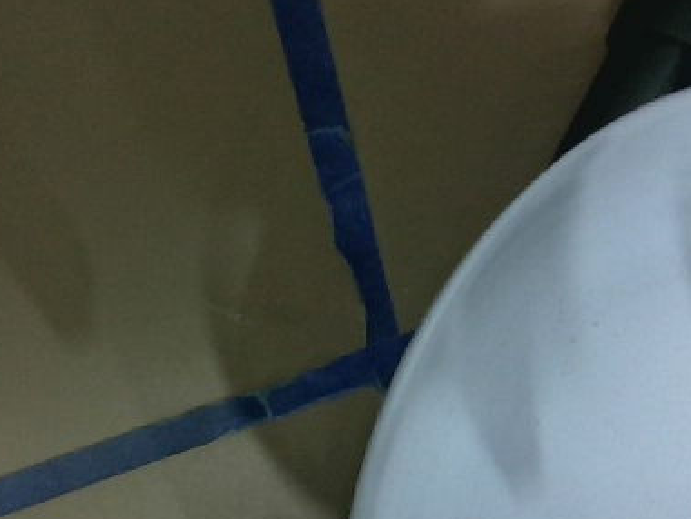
Which is at less depth: the point at <403, 311> or the point at <401, 518>? Format: JSON
Answer:
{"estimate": "point at <401, 518>"}
Which is at less depth: the point at <153, 51> or the point at <220, 398>? Format: JSON
Answer:
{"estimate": "point at <153, 51>"}
What's the distance from my viewpoint to the point at <218, 470> (cm)? No need to be exact. Format: JSON
Answer:
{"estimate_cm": 20}
Tell me the distance from the viewpoint to the point at <437, 218>. In cm, please. No need to be exact. Format: JSON
Answer:
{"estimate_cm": 20}
What's the distance to the point at <316, 6> from the camera position (cm)? No need to be exact. Format: JSON
Answer:
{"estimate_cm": 18}
Estimate, in the real 3D scene, the distance from the point at <401, 518> to the point at <403, 311>. In cm, please. No need to be exact. Format: JSON
Answer:
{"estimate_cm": 5}
